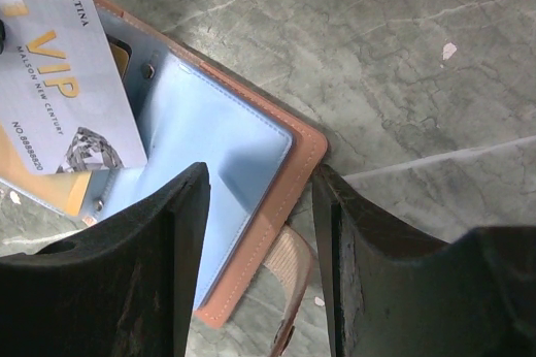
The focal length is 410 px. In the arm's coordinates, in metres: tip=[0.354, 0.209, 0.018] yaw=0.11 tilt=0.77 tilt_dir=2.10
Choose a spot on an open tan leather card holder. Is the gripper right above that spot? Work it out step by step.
Open tan leather card holder: pixel (283, 176)
Going straight down, the gripper lands at: (267, 167)
Offset right in the picture ~ 0.006 m
Offset up in the picture ~ -0.004 m
Picture right, in the arm's axes = (cos(yaw), sin(yaw)) = (cos(0.11), sin(0.11)) = (0.994, 0.110)
Picture up, in the arm's axes = (-sin(yaw), cos(yaw)) = (-0.110, 0.994)
Move = offset right * picture right + offset up * picture up = 0.006 * (0.994, 0.110) + (-0.004) * (-0.110, 0.994) = (0.006, -0.003) m
Target = tip + move = (0.354, 0.209) + (0.006, -0.003) = (0.360, 0.206) m
Length of the move = sqrt(0.006**2 + (-0.003)**2) = 0.007 m
Lined up (within 0.02 m)? 0.007 < 0.02, so yes
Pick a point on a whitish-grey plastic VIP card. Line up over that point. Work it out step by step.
Whitish-grey plastic VIP card: pixel (51, 63)
Going straight down, the gripper lands at: (267, 167)
Offset right in the picture ~ -0.075 m
Offset up in the picture ~ 0.037 m
Picture right, in the arm's axes = (cos(yaw), sin(yaw)) = (cos(0.11), sin(0.11)) = (0.994, 0.110)
Picture up, in the arm's axes = (-sin(yaw), cos(yaw)) = (-0.110, 0.994)
Move = offset right * picture right + offset up * picture up = -0.075 * (0.994, 0.110) + 0.037 * (-0.110, 0.994) = (-0.079, 0.029) m
Target = tip + move = (0.354, 0.209) + (-0.079, 0.029) = (0.275, 0.238) m
Length of the move = sqrt((-0.079)**2 + 0.029**2) = 0.084 m
Lined up already (within 0.02 m)? 0.084 >= 0.02, so no
